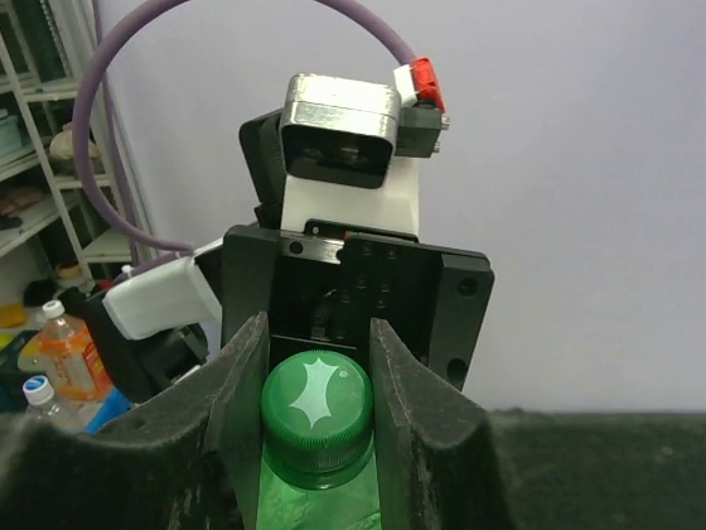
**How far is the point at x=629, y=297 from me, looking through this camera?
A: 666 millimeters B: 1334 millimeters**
A

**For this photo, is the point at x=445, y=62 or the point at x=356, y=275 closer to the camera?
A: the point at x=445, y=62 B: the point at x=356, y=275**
B

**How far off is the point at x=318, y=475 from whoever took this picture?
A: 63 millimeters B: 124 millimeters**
B

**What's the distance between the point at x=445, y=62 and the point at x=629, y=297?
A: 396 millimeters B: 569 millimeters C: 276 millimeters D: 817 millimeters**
A

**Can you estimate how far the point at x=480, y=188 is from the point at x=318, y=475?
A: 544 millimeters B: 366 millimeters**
A

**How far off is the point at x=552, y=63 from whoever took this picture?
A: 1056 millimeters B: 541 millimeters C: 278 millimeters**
B

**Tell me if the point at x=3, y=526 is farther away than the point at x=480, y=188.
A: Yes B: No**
B

